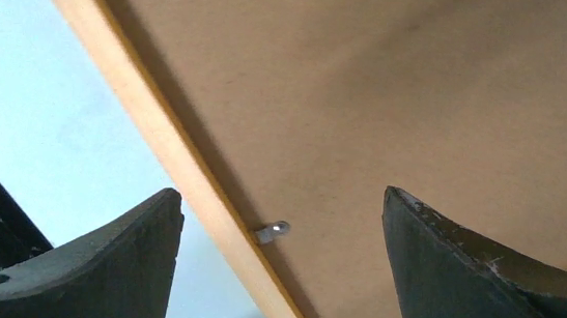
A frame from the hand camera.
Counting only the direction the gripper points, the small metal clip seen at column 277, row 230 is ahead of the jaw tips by 26 mm.
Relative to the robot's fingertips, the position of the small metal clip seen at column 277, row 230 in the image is lower.
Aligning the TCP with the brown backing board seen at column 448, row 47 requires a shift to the right.
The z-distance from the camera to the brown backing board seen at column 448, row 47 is 190 mm.
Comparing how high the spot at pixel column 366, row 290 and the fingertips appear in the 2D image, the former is lower.
